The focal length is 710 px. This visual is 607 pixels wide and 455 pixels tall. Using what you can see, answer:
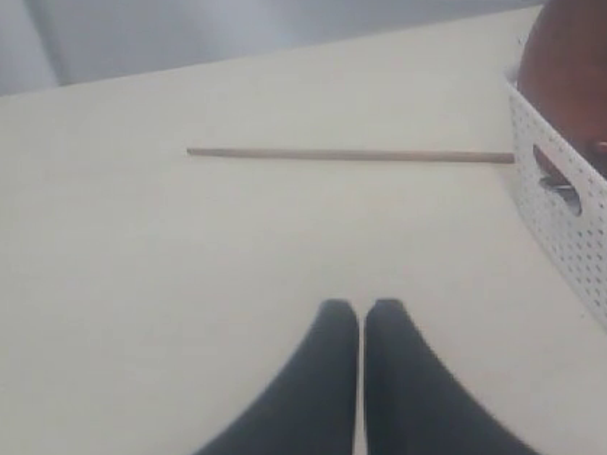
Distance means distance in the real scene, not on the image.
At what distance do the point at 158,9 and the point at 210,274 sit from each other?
0.368 meters

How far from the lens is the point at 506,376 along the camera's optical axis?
321 mm

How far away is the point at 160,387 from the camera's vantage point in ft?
1.160

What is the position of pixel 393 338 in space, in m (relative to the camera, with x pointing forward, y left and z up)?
(0.101, -0.013, -0.016)

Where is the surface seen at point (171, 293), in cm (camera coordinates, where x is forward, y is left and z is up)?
(40.5, 7.2, -3.6)

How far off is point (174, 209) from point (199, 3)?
0.970ft

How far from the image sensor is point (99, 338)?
38.7cm

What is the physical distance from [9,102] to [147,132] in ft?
0.518

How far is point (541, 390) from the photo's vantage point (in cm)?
31.2

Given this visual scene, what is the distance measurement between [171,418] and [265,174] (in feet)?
0.625

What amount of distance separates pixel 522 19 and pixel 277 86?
0.227 meters

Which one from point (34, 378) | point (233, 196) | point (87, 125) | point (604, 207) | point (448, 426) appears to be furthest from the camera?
point (87, 125)

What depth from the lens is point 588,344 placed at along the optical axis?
0.325 m

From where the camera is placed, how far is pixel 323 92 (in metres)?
0.560

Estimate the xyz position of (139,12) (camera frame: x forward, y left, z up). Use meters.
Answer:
(0.683, 0.155, 0.205)

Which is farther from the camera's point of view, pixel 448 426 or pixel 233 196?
pixel 233 196

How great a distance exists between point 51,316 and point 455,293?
0.218 meters

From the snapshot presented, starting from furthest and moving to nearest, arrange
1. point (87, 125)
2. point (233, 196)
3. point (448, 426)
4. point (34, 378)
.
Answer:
point (87, 125), point (233, 196), point (34, 378), point (448, 426)

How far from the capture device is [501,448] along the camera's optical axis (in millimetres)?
73

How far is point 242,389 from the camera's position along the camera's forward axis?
1.127 feet

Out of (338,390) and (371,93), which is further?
(371,93)

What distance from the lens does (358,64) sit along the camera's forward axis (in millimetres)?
589

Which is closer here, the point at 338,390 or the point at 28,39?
the point at 338,390
